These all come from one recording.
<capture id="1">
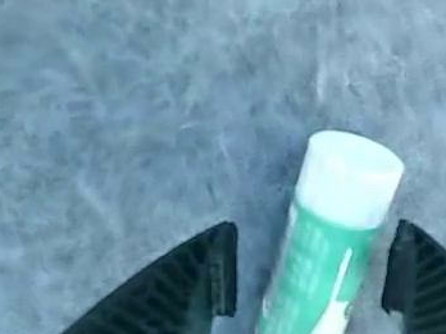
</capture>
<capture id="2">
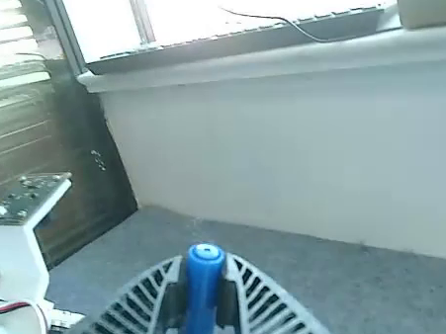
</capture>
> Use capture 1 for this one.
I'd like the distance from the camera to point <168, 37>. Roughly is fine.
0.12 m
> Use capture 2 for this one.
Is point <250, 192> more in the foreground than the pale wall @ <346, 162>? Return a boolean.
false
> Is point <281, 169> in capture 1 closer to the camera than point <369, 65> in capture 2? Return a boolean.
true
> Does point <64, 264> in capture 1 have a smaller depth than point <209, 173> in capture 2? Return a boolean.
true
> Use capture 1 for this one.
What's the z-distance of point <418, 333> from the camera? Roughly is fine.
0.09 m
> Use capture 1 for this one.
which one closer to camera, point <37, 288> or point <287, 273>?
point <287, 273>
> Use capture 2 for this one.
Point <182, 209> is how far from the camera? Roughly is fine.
0.82 m
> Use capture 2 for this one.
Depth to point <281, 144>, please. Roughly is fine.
0.61 m
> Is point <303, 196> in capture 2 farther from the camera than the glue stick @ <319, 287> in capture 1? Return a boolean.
true
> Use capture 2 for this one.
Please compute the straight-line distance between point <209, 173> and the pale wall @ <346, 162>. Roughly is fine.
0.25 m
